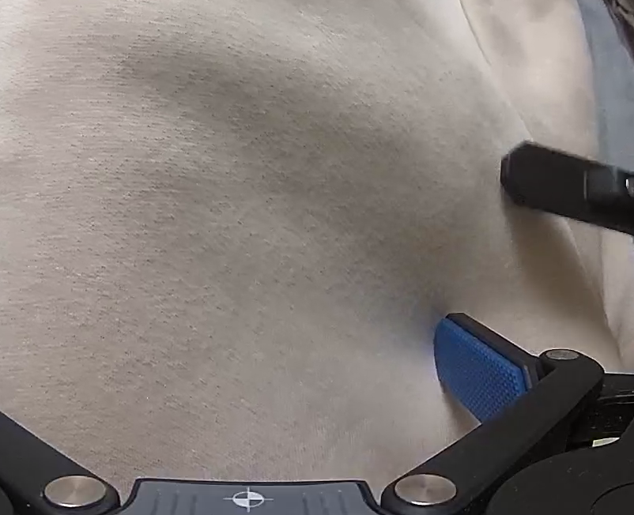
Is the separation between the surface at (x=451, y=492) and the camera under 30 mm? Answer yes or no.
no
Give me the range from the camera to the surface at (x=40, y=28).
It's 106 mm away.
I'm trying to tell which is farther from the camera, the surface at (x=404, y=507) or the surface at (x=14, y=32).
The surface at (x=14, y=32) is further away.
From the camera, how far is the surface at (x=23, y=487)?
It's 63 mm away.
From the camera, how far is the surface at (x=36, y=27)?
Approximately 106 mm.
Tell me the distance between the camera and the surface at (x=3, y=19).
I'd say 105 mm.
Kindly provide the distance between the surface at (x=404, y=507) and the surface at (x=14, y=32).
Close to 114 mm.
